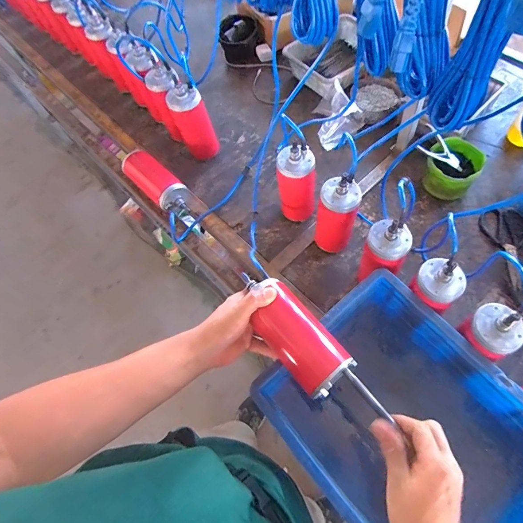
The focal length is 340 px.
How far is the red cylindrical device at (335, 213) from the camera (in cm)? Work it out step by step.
Edge pixels: (347, 173), (325, 251)
True size ≈ 16.3 cm
Size in pixels = sqrt((347 - 325)^2 + (251 - 173)^2) = 81 px
Depth = focal length * true size / size in pixels = 340 * 16.3 / 81 = 68.4 cm
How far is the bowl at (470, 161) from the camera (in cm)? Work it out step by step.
Edge pixels: (471, 143), (432, 196)
True size ≈ 15.3 cm
Size in pixels = sqrt((471 - 432)^2 + (196 - 143)^2) = 66 px
Depth = focal length * true size / size in pixels = 340 * 15.3 / 66 = 78.8 cm
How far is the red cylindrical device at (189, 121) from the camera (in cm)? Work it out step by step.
Edge pixels: (177, 85), (209, 159)
True size ≈ 19.1 cm
Size in pixels = sqrt((209 - 177)^2 + (159 - 85)^2) = 81 px
Depth = focal length * true size / size in pixels = 340 * 19.1 / 81 = 80.2 cm
